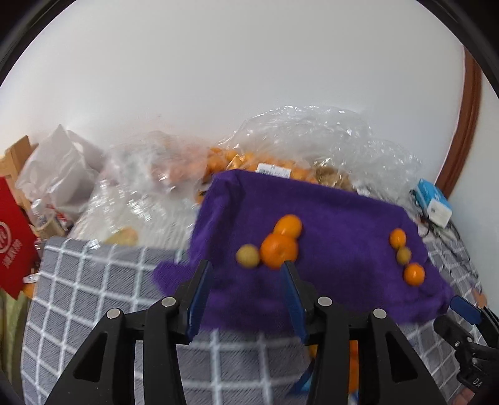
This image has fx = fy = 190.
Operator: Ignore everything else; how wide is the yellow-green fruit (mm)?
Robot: Probably around 25mm.
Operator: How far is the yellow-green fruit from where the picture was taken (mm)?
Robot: Roughly 195mm from the viewpoint.
